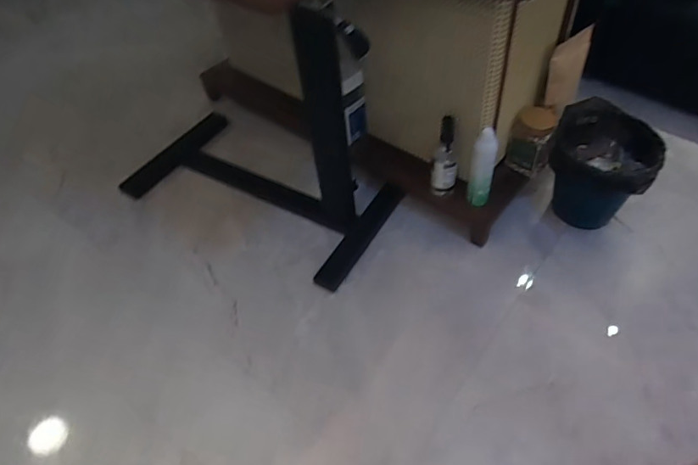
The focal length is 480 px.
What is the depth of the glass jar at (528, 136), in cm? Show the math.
Endpoints: (543, 105), (521, 174)
Real span ≈ 20.0 cm
Span in pixels = √((543 - 521)² + (174 - 105)²) = 72 px
Distance from the camera = focal length × real span / span in pixels = 480 × 20.0 / 72 = 133.3 cm
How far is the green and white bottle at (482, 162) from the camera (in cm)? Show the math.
Endpoints: (489, 126), (475, 207)
Real span ≈ 20.8 cm
Span in pixels = √((489 - 475)² + (207 - 126)²) = 82 px
Distance from the camera = focal length × real span / span in pixels = 480 × 20.8 / 82 = 121.8 cm
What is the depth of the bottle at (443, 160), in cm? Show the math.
Endpoints: (450, 114), (441, 196)
Real span ≈ 21.4 cm
Span in pixels = √((450 - 441)² + (196 - 114)²) = 82 px
Distance from the camera = focal length × real span / span in pixels = 480 × 21.4 / 82 = 125.3 cm
